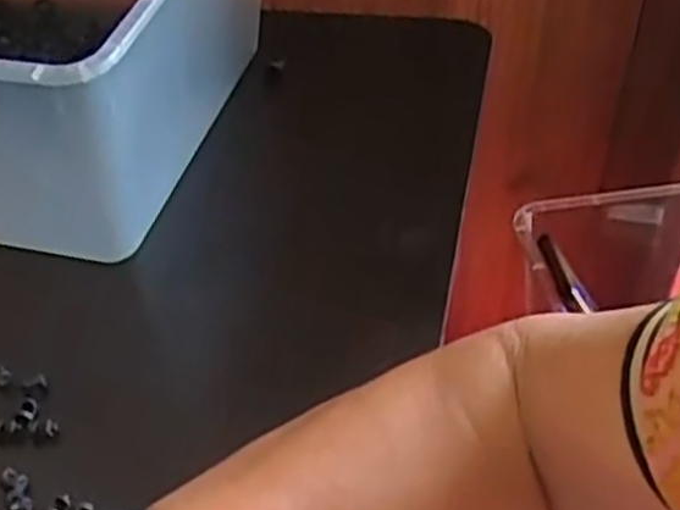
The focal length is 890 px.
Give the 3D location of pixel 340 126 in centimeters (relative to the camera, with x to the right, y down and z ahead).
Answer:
(-0.1, -9.4, 66.0)

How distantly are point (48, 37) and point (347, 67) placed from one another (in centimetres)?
22.5

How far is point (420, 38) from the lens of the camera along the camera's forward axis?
649 millimetres

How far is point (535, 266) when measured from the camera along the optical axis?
0.689 meters

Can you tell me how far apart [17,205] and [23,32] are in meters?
0.243

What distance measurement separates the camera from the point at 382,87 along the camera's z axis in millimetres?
651

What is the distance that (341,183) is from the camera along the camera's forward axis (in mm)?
668

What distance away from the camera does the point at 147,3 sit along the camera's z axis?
41.5cm

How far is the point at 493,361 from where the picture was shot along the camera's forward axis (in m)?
0.341

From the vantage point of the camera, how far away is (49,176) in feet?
1.479

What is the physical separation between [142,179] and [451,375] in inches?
8.83

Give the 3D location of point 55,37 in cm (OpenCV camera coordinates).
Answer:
(-21.2, -16.2, 65.0)

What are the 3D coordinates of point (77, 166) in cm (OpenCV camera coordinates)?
(-13.2, -4.4, 43.7)

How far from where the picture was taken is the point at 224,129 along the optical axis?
0.631 metres

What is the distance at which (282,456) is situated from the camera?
1.052 ft
